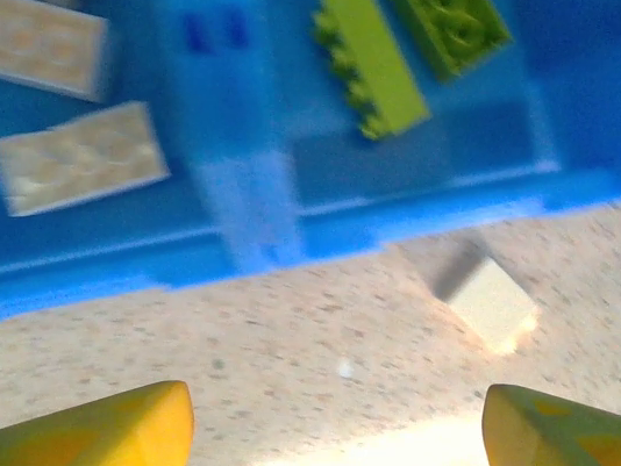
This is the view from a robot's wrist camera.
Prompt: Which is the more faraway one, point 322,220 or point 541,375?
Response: point 541,375

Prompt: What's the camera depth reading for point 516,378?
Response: 0.234 m

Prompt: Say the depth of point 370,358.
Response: 0.229 m

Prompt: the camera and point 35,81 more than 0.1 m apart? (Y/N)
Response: Y

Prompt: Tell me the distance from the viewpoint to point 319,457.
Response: 0.230 m

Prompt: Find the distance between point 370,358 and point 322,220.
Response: 0.094 m

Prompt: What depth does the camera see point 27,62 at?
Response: 0.190 m

